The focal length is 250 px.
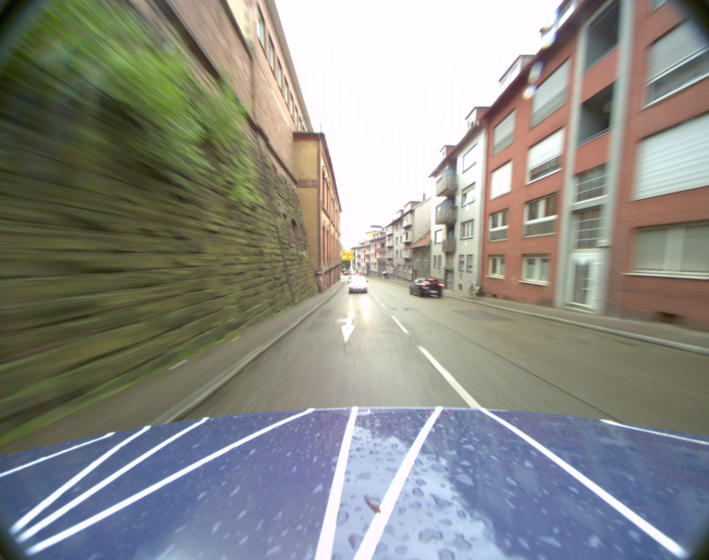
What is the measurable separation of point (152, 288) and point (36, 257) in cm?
146

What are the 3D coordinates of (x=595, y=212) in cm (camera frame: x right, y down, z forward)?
(940, -276, 977)

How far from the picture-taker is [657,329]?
7.32m

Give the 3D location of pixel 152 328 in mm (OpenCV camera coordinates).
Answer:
(-3264, 733, 3988)

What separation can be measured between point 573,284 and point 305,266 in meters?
14.2

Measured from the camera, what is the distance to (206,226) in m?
6.18

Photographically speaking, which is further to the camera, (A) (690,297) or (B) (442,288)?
(B) (442,288)

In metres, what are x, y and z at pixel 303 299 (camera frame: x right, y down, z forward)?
(-3.08, 0.98, 14.62)

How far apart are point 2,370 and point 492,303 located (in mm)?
16563

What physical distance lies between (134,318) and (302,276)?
1188 cm

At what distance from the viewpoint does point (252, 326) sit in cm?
748

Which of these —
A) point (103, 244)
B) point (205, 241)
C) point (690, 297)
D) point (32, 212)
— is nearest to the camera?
point (32, 212)

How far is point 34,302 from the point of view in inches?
104

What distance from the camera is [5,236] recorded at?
97.9 inches

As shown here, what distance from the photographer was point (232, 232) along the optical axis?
7391 mm

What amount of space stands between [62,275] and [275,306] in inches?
275

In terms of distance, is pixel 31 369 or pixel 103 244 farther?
pixel 103 244

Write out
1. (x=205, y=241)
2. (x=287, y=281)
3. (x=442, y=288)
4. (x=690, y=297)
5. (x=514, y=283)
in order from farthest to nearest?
(x=442, y=288) > (x=514, y=283) > (x=287, y=281) > (x=690, y=297) > (x=205, y=241)

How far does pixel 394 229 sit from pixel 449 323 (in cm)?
4821

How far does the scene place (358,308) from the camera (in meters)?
13.0

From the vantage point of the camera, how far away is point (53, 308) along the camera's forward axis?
2.77 meters

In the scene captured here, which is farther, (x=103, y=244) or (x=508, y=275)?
(x=508, y=275)

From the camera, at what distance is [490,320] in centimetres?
933
